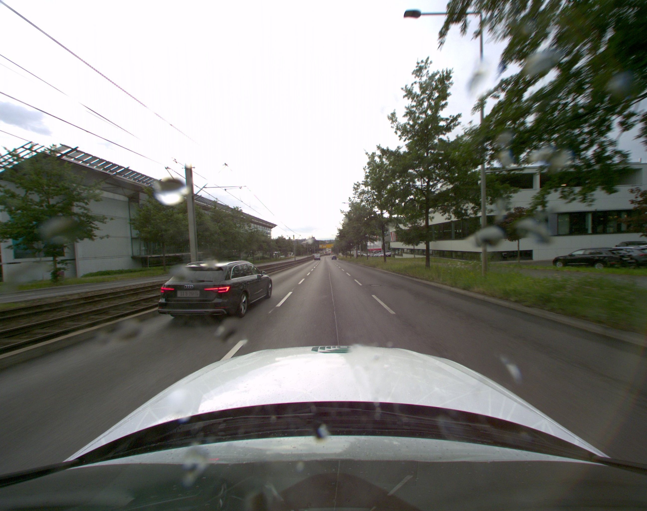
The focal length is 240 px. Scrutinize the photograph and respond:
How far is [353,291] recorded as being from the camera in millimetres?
10070

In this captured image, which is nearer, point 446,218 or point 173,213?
point 446,218

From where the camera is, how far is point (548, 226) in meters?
27.0

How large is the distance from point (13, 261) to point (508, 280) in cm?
5136

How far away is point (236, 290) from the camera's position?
577cm

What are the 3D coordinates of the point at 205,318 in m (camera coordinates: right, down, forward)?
(-2.29, 1.19, 4.53)

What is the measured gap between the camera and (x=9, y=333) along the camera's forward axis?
5412 mm

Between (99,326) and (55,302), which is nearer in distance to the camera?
(99,326)

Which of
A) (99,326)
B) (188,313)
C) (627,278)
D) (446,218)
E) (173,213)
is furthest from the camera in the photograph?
(173,213)

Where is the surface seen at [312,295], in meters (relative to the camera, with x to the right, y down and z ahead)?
(-0.58, 1.56, 9.15)

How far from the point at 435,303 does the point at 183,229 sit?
36277mm

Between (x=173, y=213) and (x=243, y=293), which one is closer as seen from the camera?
(x=243, y=293)

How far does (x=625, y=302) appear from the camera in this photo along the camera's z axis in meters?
4.81

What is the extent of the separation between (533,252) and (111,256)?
6351cm

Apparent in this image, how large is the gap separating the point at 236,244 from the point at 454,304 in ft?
171

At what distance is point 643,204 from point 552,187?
54.4ft

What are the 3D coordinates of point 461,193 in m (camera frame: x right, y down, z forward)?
(7.08, -3.13, 12.79)

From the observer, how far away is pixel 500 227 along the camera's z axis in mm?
18872

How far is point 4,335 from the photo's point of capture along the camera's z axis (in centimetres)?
534

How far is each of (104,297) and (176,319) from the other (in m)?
10.6

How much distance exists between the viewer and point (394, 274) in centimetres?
1750

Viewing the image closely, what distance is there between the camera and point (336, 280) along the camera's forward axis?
48.9 feet

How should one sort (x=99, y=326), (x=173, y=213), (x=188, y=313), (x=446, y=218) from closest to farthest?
1. (x=188, y=313)
2. (x=99, y=326)
3. (x=446, y=218)
4. (x=173, y=213)
